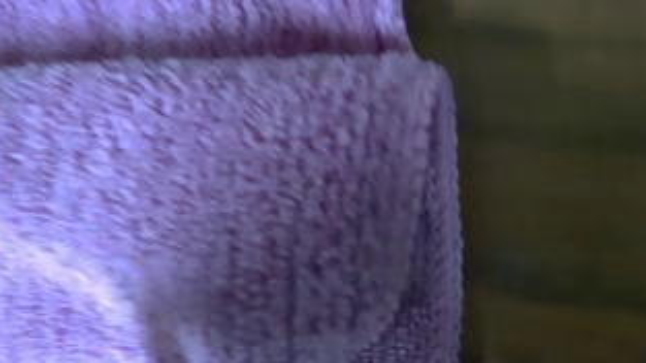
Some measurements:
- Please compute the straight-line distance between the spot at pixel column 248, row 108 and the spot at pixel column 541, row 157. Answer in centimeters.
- 5.0 centimetres.
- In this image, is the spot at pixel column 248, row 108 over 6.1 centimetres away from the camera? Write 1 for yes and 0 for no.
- 1
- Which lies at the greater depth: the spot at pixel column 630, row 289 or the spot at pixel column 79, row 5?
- The spot at pixel column 79, row 5.
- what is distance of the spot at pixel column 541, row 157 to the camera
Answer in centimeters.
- 11.6 centimetres.
